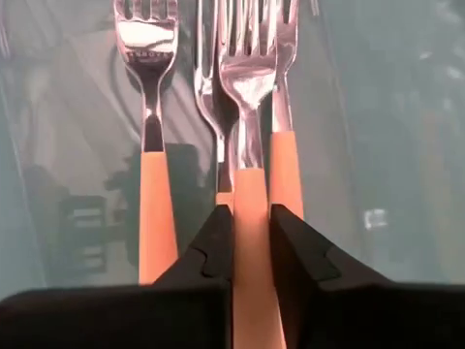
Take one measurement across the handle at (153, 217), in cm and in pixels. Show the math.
Actual size ≈ 1.3 cm
Opposite edges: (139, 217), (172, 217)
Size in pixels = 172 - 139 = 33 px
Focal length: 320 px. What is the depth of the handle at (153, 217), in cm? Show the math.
Distance from the camera = focal length * actual size / size in pixels = 320 * 1.3 / 33 = 12.6 cm
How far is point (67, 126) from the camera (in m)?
0.13
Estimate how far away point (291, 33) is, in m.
0.14
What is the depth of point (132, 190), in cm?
13.4
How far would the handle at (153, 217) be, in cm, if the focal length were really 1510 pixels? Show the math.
Distance from the camera = focal length * actual size / size in pixels = 1510 * 1.3 / 33 = 59.5 cm
